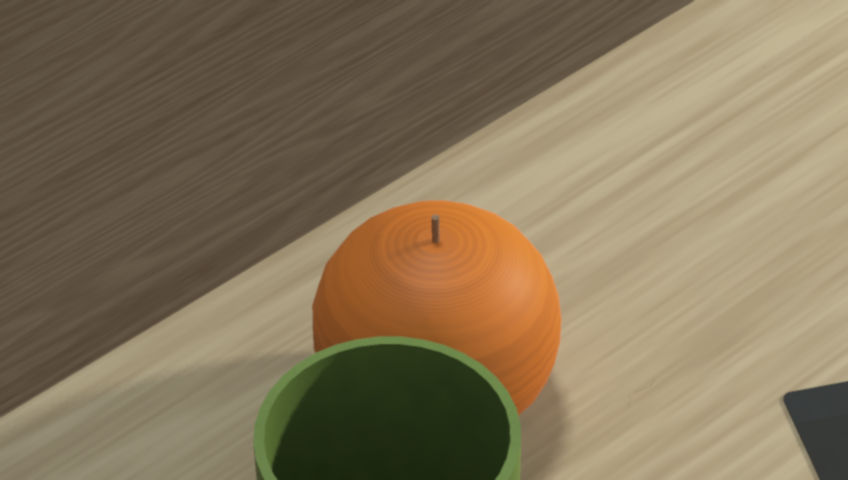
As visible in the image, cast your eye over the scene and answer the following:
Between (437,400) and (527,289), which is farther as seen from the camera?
(527,289)

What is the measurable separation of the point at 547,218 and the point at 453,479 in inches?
6.71

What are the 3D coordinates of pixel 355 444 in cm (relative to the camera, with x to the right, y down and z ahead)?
(-2.1, 6.2, 73.5)

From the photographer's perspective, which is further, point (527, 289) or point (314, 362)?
point (527, 289)

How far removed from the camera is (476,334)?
2.487 feet

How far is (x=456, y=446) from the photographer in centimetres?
72.9

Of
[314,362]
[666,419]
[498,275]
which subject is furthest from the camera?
[666,419]

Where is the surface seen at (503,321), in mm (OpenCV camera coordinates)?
(25, 25, 762)

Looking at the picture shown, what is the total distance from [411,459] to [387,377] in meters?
0.037

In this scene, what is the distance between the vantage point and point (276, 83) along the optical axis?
83.84 inches

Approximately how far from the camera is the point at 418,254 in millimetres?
767

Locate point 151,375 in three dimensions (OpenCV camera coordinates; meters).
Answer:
(-0.093, 0.046, 0.832)

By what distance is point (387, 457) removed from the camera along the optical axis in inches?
29.20

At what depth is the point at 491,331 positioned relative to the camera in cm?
76.0

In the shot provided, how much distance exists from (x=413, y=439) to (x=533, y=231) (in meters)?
0.165

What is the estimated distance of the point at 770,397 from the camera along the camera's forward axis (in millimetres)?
822

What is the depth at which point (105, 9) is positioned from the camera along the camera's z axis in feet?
7.237

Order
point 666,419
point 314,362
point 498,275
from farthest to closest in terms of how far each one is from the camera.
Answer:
point 666,419, point 498,275, point 314,362

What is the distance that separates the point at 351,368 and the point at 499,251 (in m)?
0.083

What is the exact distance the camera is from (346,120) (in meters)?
2.094

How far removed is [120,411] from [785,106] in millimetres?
285

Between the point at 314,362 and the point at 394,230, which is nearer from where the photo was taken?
the point at 314,362

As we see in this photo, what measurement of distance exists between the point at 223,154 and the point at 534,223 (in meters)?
1.200
